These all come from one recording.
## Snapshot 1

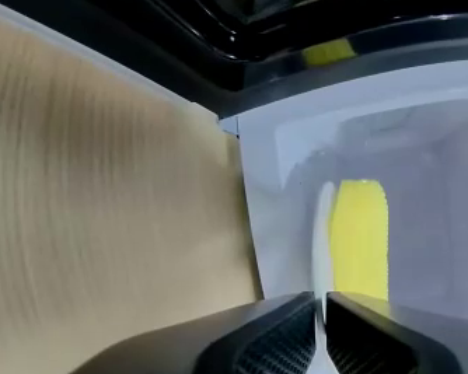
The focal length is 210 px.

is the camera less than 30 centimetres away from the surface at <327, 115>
yes
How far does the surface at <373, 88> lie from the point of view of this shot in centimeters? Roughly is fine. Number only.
9
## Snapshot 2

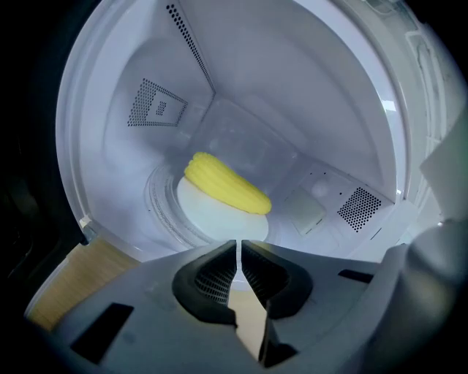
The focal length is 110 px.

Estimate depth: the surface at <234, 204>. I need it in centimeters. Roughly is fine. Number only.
14
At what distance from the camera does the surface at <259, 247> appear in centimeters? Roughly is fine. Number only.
8
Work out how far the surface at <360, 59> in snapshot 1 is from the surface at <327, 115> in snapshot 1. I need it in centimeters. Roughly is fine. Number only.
4
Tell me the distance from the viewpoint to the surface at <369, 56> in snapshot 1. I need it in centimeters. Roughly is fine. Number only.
7
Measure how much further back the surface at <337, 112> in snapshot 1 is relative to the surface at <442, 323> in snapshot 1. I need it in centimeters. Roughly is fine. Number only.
7
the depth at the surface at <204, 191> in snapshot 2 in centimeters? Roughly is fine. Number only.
14
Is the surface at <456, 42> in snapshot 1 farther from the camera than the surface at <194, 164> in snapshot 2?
no
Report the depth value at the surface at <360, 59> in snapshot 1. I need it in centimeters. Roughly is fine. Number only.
8
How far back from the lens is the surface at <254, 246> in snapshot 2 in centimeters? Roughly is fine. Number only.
8
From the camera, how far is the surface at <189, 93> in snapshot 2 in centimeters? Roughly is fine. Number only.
14
